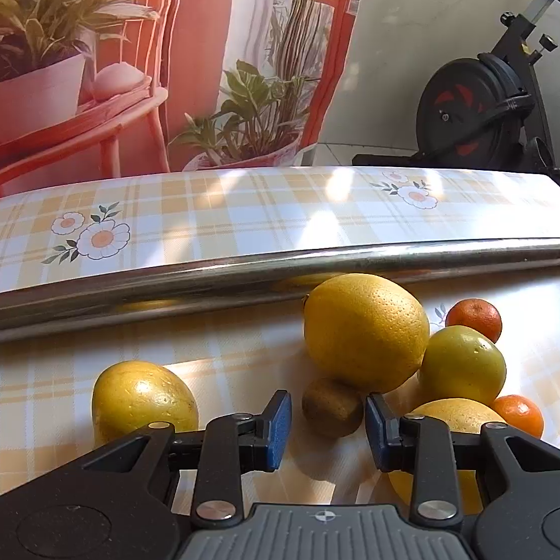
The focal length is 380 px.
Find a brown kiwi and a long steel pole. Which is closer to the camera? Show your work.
Brown kiwi: at (330, 408), depth ≈ 16.1 cm
Long steel pole: at (232, 277), depth ≈ 18.9 cm
Compare the depths: 16.1 < 18.9
Closer: brown kiwi
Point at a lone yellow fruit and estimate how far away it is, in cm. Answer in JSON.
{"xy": [142, 400], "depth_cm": 12.2}
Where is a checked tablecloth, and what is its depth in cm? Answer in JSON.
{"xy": [232, 206], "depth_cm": 26.7}
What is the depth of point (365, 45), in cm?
105.2
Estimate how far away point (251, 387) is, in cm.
18.2
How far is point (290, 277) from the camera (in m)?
0.201
